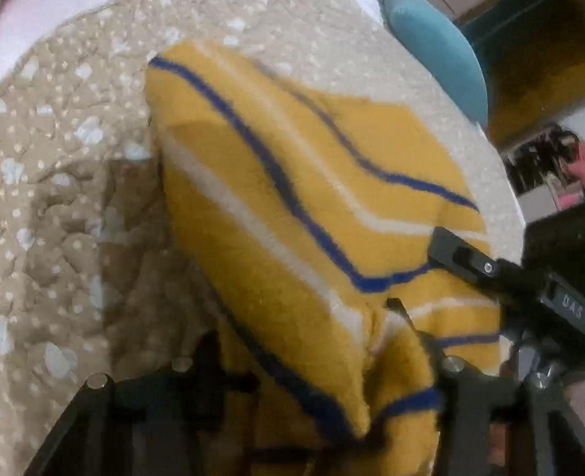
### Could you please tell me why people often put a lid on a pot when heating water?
A lid traps heat and steam, so the water boils faster.

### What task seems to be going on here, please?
Picking up or handling striped cloth

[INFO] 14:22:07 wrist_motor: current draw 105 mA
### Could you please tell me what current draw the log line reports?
105 mA

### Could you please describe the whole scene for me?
A piece of yellow fabric with dark blue and pale stripes is bunched up in front of the camera, with dark gripper parts around its lower edge. Beneath it is a speckled beige and brown surface. A rounded teal object and some blurry, darker things are visible toward the upper right.

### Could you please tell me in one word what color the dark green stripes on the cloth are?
Blue

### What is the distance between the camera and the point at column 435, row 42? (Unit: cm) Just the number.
56.1

